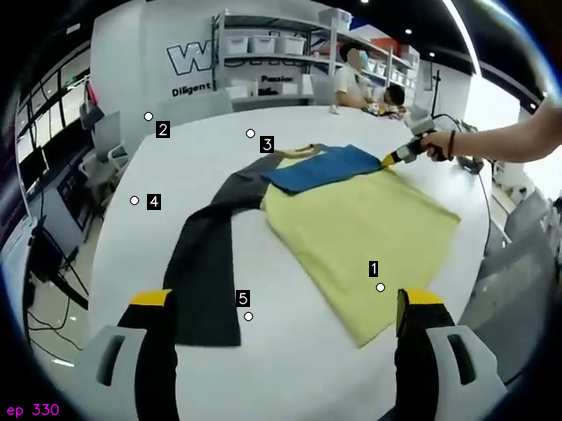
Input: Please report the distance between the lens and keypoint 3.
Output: 60.4 centimetres
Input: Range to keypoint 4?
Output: 32.0 centimetres
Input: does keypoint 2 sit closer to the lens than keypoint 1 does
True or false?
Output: false
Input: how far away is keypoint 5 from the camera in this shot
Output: 17.4 centimetres
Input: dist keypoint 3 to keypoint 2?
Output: 216.7 centimetres
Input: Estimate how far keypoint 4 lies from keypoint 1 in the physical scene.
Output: 49.0 centimetres
